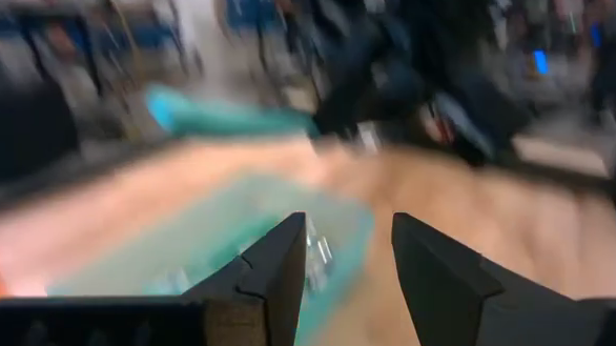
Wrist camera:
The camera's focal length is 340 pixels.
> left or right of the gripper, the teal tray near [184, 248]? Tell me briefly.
Left, judging by the image.
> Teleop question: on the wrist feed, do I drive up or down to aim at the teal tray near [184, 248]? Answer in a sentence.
Go down.
